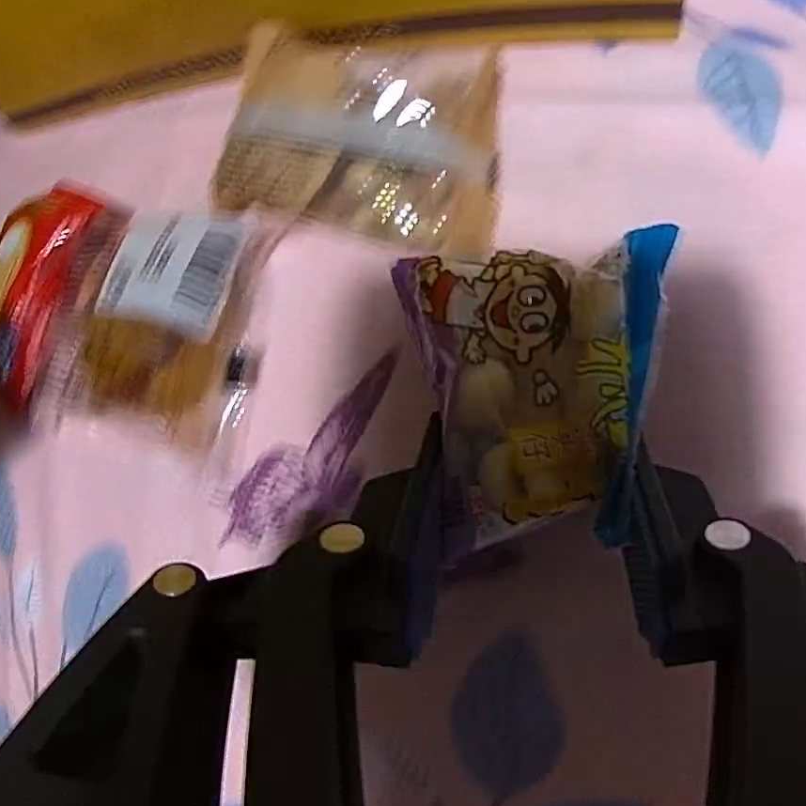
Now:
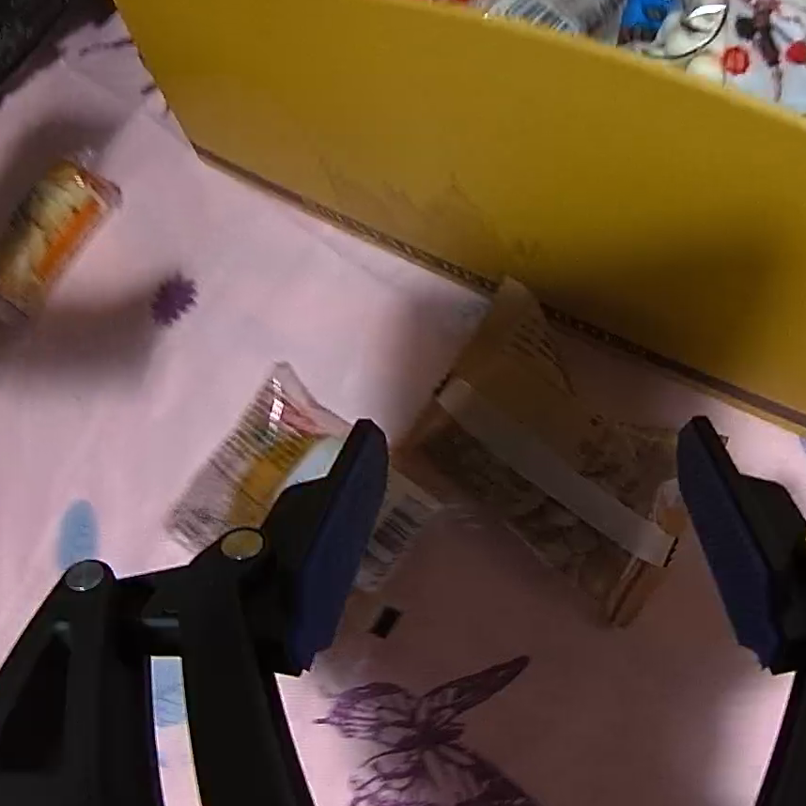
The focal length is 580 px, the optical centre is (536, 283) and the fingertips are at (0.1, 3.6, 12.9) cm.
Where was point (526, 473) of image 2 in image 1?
[306, 142]
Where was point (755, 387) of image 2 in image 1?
out of view
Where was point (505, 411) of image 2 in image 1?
[274, 103]
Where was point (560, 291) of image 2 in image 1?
[303, 2]
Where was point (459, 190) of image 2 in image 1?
out of view
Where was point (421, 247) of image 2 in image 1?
[186, 57]
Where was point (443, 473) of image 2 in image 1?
[238, 204]
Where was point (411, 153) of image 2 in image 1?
out of view
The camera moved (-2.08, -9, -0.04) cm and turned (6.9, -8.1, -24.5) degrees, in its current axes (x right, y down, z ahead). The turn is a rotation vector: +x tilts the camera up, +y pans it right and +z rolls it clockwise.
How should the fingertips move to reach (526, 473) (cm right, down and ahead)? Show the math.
Same point in image 1: (306, 142)
Lens distortion: too large to triangulate
Depth: about 15.1 cm
Right of the camera: about -0.3 cm
Down from the camera: about 5.1 cm
From the fingertips = (right, down, depth) - fingertips = (-0.3, 5.1, 15.1) - (0.1, 3.6, 12.9) = (-0.4, 1.5, 2.2) cm
Between the fingers? no
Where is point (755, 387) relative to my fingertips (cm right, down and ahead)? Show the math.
Same point in image 1: out of view, so can't triangulate
Depth: about 16.5 cm
Right of the camera: about 6.6 cm
Down from the camera: about 3.2 cm
From the fingertips = (right, down, depth) - fingertips = (6.6, 3.2, 16.5) - (0.1, 3.6, 12.9) = (6.5, -0.4, 3.6) cm
Between the fingers? no
